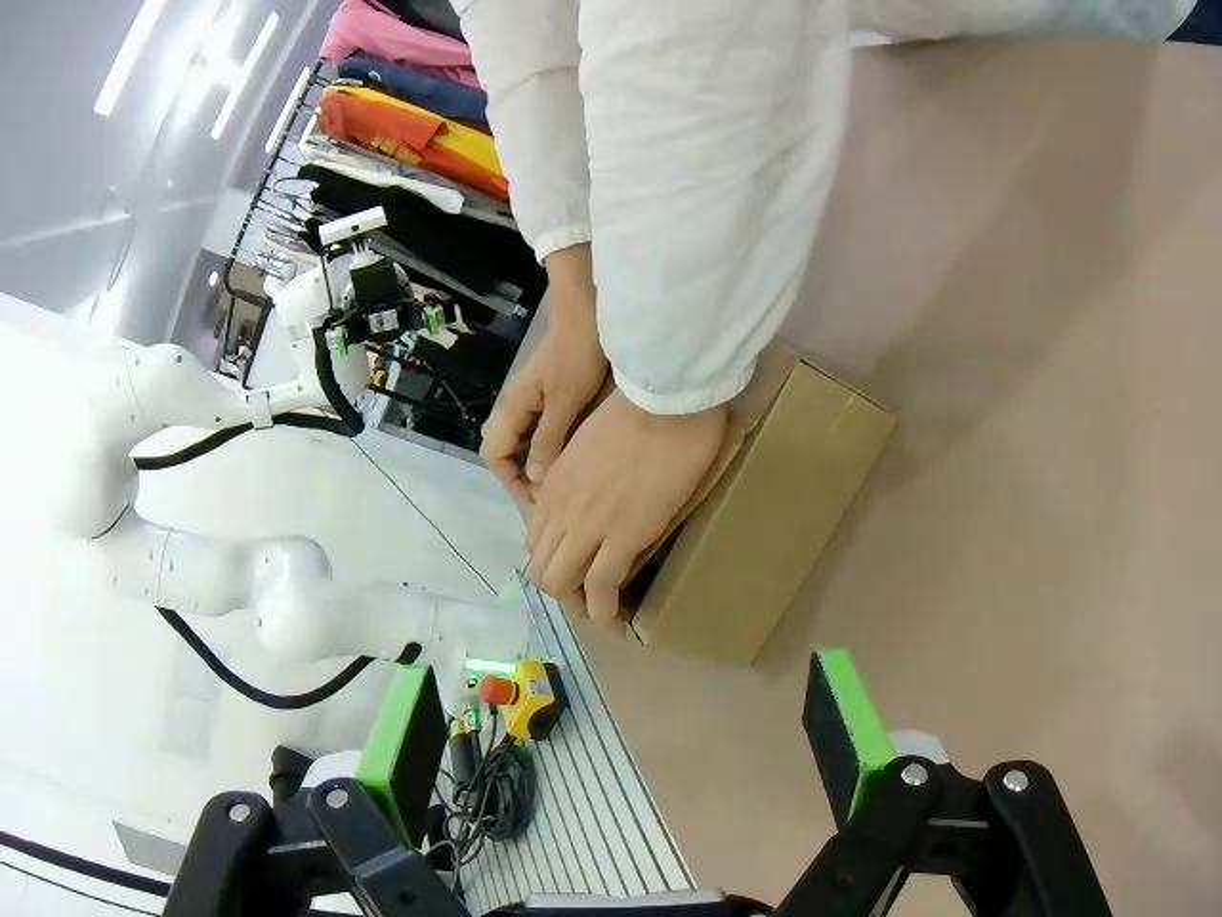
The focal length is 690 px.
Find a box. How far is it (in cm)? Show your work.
Position in the image: (718, 583)
Edge pixels: (673, 649), (836, 379)
Size in the image = √((836 - 673)² + (649 - 379)²) = 315 px
Physical size ≈ 17.8 cm
Distance from the camera = focal length × physical size / size in the image = 690 × 17.8 / 315 = 39.0 cm
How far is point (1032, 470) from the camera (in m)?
0.29
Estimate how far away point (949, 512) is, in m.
0.33
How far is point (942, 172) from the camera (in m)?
0.39
